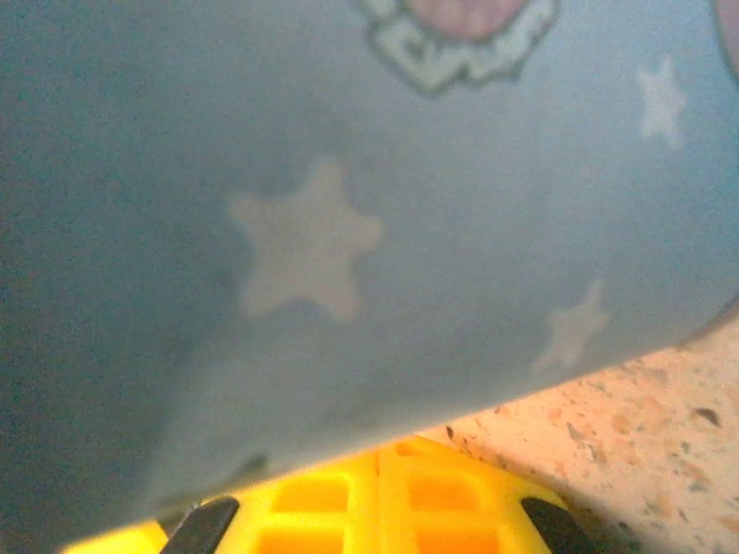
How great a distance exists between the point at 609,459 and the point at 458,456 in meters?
0.02

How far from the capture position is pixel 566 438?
0.214 feet

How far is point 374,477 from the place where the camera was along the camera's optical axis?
69 mm

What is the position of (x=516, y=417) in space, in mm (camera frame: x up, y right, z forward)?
(-22, 24, 73)

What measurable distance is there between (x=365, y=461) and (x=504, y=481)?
2.2cm

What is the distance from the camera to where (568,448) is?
0.07 metres

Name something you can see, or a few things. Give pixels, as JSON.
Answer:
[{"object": "starred tin wall", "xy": [346, 231]}]

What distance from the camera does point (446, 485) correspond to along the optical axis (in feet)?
0.23

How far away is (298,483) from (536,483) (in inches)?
1.48

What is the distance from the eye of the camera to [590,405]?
6.1 centimetres

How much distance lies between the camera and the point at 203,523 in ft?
0.19

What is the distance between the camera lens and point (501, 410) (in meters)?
0.08

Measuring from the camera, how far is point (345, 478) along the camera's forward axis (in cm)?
7.0

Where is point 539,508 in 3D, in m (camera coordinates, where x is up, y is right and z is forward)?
(-0.031, 0.023, 0.060)
